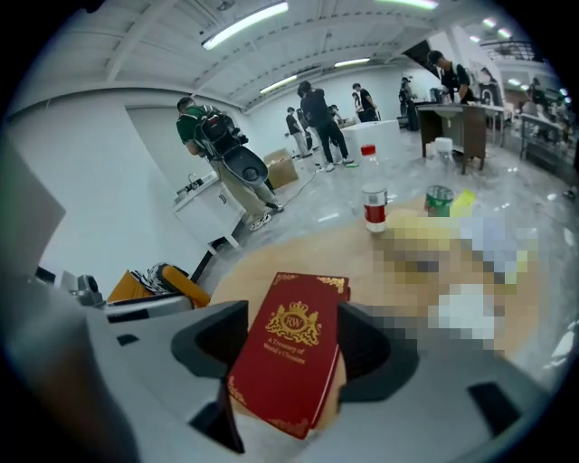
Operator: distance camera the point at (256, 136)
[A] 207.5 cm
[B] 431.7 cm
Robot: [B] 431.7 cm
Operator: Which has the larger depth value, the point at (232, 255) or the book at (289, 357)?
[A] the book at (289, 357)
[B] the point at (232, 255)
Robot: [B] the point at (232, 255)
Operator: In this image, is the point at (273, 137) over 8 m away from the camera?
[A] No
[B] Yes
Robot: [A] No
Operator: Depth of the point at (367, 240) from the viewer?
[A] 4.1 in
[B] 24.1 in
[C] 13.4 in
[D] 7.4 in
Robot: [C] 13.4 in
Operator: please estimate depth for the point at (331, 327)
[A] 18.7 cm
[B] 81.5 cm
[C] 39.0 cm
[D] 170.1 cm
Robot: [A] 18.7 cm
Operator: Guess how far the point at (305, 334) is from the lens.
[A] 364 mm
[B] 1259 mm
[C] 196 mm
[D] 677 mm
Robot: [C] 196 mm
